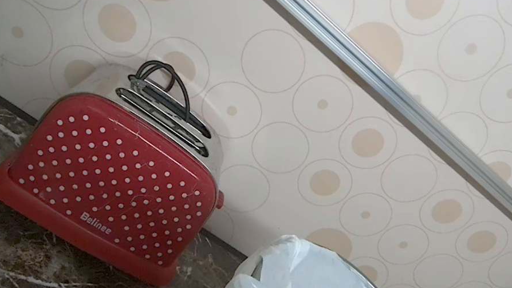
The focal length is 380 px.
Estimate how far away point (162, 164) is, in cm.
50.3
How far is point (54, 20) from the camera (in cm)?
59.6
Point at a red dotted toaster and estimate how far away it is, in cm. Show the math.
Pixel: (107, 176)
Edge pixels: (49, 109), (208, 216)
Size in the image = √((208 - 49)² + (216 - 109)²) = 192 px
Actual size ≈ 24.1 cm
Distance from the camera = focal length × actual size / size in the image = 380 × 24.1 / 192 = 47.7 cm
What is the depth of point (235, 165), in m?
0.716
